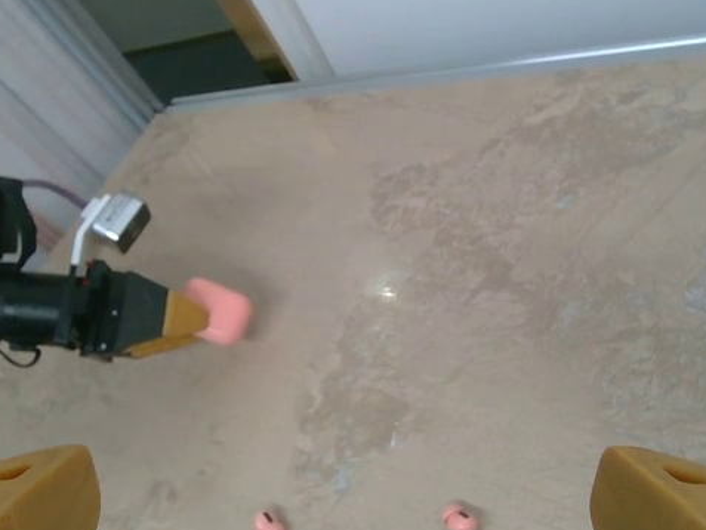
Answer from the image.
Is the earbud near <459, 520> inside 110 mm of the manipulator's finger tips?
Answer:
no
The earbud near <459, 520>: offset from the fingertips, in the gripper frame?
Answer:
right 64 mm / down 201 mm / forward 157 mm
